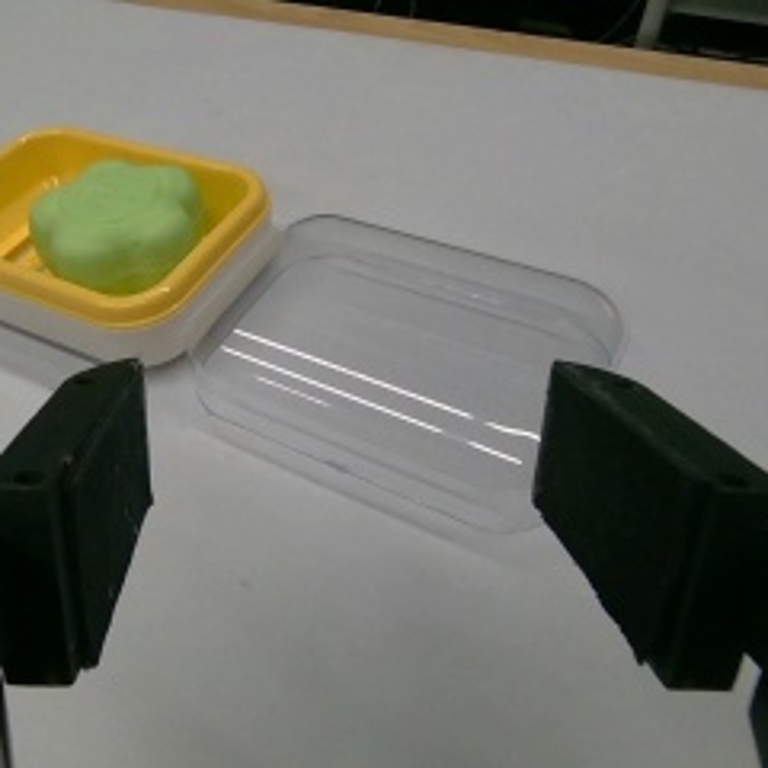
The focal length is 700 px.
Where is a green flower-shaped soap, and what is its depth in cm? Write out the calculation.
Location: (116, 219)
Edges: (30, 227), (200, 227)
Apparent size = 200 - 30 = 170 px
Real size ≈ 6.2 cm
Distance = focal length × real size / apparent size = 700 × 6.2 / 170 = 25.5 cm
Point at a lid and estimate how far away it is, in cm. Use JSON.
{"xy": [376, 360], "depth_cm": 24.8}
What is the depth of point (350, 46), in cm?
42.8
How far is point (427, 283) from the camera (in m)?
0.273
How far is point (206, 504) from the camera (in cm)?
21.5
